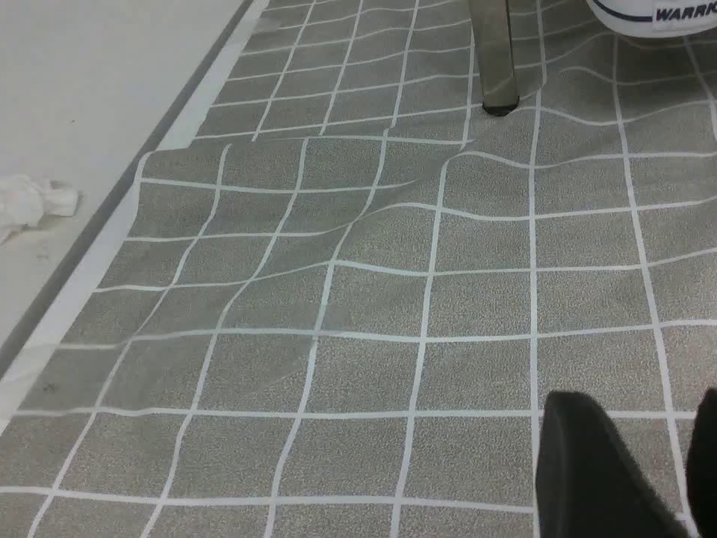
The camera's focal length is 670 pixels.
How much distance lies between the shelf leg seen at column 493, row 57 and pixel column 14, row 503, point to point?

32.8 cm.

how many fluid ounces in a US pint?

There are 16 US fluid ounces in a US pint.

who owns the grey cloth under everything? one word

Unknown

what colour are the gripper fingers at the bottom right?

They're black.

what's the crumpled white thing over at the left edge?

It looks like a crumpled piece of tissue or thin plastic, but I can't tell which.

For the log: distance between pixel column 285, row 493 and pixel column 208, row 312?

11.5 cm.

